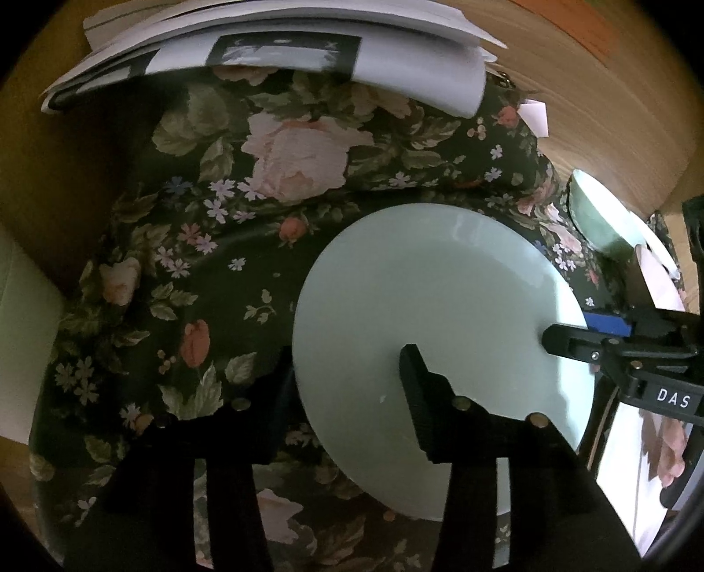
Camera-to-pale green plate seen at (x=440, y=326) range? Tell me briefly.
Somewhere near 138 millimeters.

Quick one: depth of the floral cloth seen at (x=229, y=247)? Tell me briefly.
That's 149 millimeters.

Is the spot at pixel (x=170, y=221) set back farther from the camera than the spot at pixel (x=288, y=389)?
Yep.

